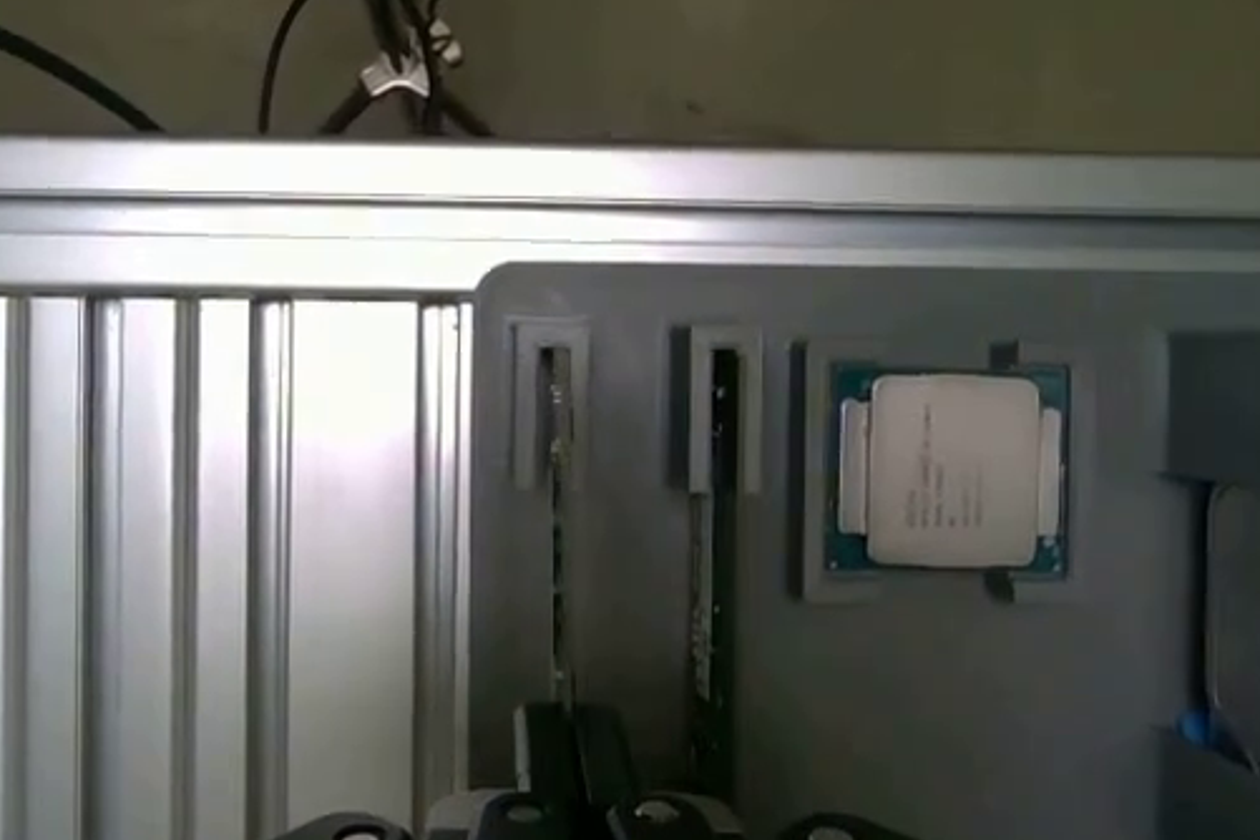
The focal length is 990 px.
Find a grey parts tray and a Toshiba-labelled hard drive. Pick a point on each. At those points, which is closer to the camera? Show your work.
Grey parts tray: pixel (1097, 758), depth ≈ 22.9 cm
Toshiba-labelled hard drive: pixel (1256, 630), depth ≈ 20.8 cm
Depths: 20.8 < 22.9
Closer to the camera: Toshiba-labelled hard drive
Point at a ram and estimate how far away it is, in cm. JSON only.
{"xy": [557, 506], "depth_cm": 21.6}
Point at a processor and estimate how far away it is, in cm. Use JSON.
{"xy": [954, 476], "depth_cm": 21.5}
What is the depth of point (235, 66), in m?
1.076
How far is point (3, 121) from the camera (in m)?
1.072
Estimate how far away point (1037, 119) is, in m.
1.095
